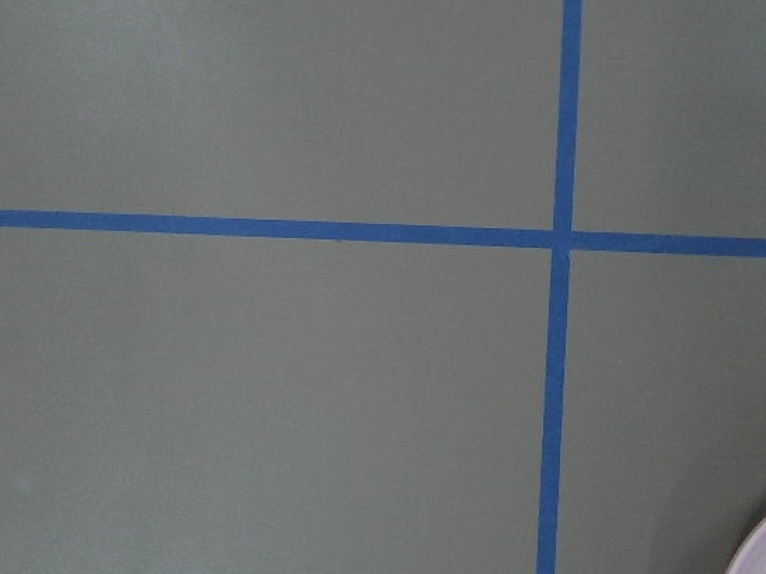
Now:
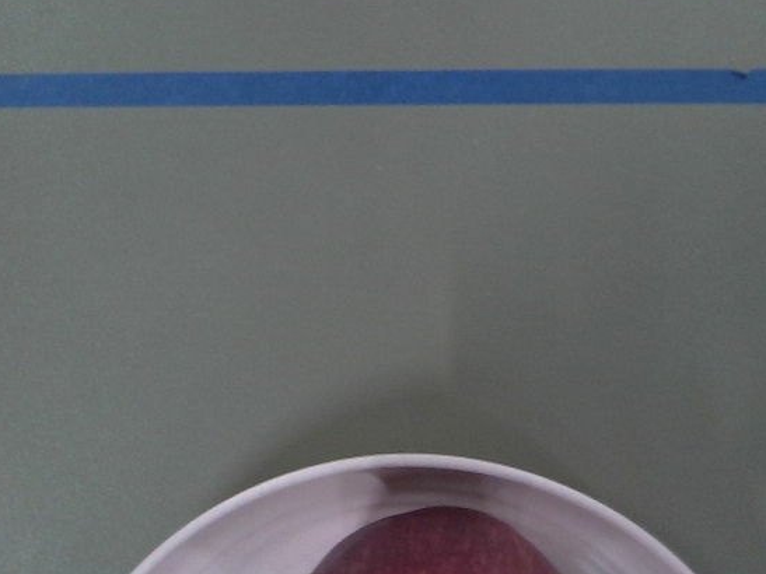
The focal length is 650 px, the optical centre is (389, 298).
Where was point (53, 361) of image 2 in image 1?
[677, 398]
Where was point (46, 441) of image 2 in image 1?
[669, 443]
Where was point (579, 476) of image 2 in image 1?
out of view
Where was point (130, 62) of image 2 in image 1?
[734, 232]
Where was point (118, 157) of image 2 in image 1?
[723, 284]
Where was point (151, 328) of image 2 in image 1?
[737, 382]
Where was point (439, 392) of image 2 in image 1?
out of view
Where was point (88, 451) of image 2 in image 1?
[694, 450]
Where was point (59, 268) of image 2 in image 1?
[684, 345]
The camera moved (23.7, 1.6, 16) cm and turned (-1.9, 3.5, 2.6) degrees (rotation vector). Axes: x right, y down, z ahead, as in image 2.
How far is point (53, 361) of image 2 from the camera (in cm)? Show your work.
Same point in image 1: (677, 398)
Lens distortion: small
Without the rotation = (677, 398) rotated by (1.9, -3.5, -2.6) degrees = (633, 362)
Parallax in x = 633 - 53 = 580 px
Pixels from centre = 633 - 389 = 244 px
Depth = (focal length · move right - pixels from centre · move ahead) / parallax = (650 · 23.7 - 244 · 16) / 580 = (15405 - 3904) / 580 = 11501 / 580 = 19.8 cm
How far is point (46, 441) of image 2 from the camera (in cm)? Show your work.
Same point in image 1: (669, 443)
Lens distortion: small
Without the rotation = (669, 443) rotated by (1.9, -3.5, -2.6) degrees = (627, 406)
Parallax in x = 627 - 46 = 581 px
Pixels from centre = 627 - 389 = 238 px
Depth = (focal length · move right - pixels from centre · move ahead) / parallax = (650 · 23.7 - 238 · 16) / 581 = (15405 - 3808) / 581 = 11597 / 581 = 20.0 cm
